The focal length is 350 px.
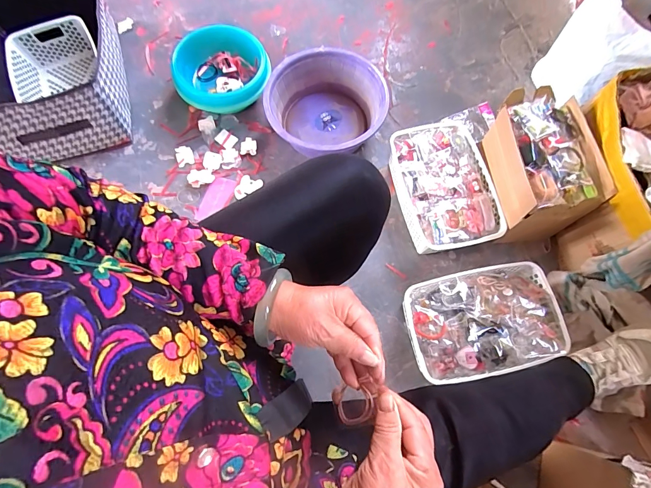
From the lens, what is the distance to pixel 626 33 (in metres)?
0.746

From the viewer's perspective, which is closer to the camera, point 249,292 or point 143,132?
point 249,292

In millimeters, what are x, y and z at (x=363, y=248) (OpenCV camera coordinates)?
(48, 6, 451)

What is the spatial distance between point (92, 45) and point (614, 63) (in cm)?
133.5

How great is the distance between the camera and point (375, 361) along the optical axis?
31.7cm

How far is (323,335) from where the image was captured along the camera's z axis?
30.5cm

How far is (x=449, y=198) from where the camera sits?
2.524ft

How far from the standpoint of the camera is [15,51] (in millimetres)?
953

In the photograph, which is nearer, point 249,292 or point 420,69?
point 249,292

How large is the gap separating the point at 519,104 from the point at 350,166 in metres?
0.508

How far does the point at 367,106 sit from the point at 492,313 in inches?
24.36

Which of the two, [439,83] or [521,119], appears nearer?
[521,119]

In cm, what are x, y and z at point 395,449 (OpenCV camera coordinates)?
(5.6, 16.5, 28.3)

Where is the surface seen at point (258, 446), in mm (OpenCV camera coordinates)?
(-42, 126, 221)

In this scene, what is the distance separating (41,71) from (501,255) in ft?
4.413

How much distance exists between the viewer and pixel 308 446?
33.9 cm

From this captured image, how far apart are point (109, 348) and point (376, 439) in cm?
21.6

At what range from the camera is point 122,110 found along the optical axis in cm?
87.3

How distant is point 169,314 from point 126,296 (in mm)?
28

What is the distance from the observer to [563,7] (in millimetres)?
1071

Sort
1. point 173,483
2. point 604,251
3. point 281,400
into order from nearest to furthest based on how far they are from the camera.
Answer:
1. point 173,483
2. point 281,400
3. point 604,251

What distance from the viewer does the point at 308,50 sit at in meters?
0.870

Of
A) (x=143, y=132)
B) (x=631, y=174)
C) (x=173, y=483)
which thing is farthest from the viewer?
(x=143, y=132)
